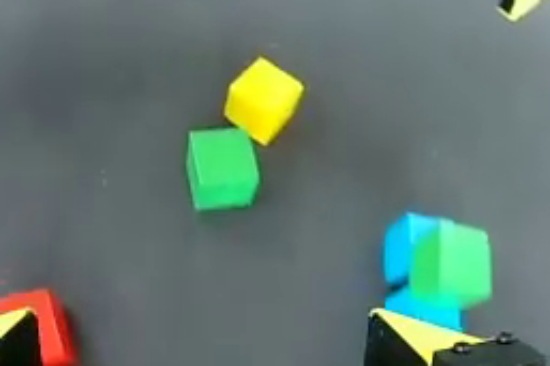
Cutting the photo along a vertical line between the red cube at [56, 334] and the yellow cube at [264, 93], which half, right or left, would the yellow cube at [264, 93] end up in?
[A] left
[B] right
[B] right
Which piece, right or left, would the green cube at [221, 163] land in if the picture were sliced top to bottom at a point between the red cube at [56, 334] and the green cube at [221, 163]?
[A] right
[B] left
[A] right
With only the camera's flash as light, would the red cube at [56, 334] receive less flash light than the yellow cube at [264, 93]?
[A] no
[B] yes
[A] no
